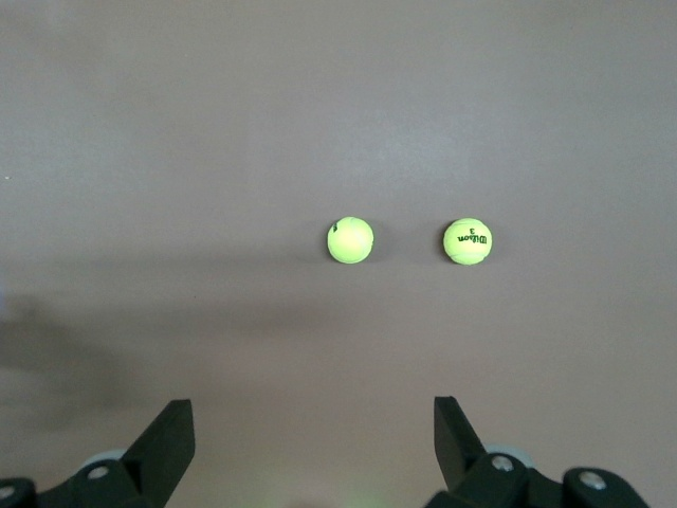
Can you tell how far the spot at pixel column 86, row 74 is from the camera? No need to be exact.

600 mm

camera to the spot at pixel column 296, row 419 distance pls
No need to be exact.

679 mm

The spot at pixel column 595, row 261 — depth? No need to be exact.

636 mm

Checking: how far is the spot at pixel column 514, row 332 from my camera right now? No need to be exact.

655 mm

Is the gap between the camera and the spot at pixel column 199, row 152 smaller than 300 mm?

nope

